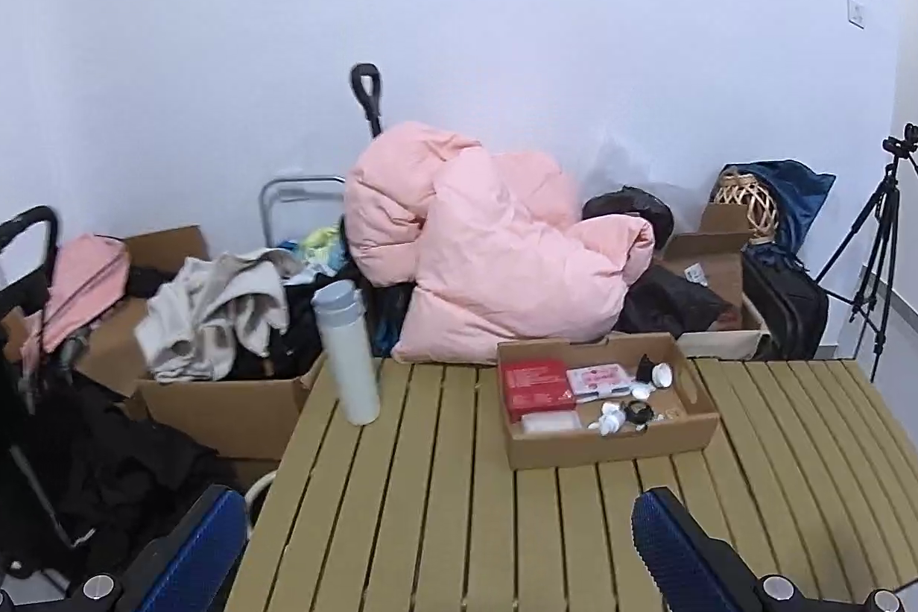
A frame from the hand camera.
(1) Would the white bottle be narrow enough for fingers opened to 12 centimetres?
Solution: yes
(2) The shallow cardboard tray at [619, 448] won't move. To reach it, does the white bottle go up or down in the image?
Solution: down
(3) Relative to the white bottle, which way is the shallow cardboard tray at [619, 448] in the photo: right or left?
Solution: right
